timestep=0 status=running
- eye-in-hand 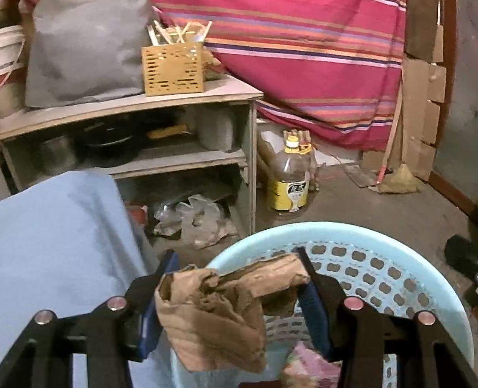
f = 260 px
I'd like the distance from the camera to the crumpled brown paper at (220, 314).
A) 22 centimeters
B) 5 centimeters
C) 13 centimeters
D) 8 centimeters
D
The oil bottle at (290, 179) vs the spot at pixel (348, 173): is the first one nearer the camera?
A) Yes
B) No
A
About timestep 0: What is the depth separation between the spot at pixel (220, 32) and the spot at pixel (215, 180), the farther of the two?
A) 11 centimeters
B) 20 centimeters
B
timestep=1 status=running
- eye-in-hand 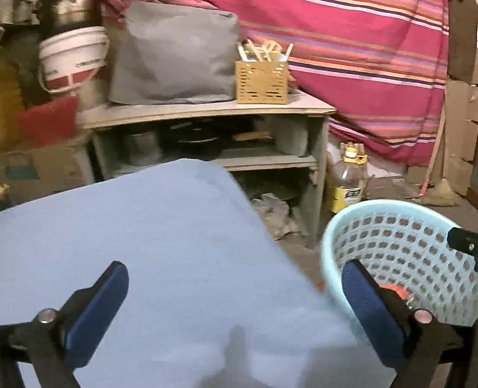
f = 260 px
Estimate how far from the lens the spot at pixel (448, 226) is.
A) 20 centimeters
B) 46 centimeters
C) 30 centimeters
C
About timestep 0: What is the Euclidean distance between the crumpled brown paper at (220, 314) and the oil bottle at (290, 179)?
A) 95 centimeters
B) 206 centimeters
A
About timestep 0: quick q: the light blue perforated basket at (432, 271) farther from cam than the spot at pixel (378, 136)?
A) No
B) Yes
A
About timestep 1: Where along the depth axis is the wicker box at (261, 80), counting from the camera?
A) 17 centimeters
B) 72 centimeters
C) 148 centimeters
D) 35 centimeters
B
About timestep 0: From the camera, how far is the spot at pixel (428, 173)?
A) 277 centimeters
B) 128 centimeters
B
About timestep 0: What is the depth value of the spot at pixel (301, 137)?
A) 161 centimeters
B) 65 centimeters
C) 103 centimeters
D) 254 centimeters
C
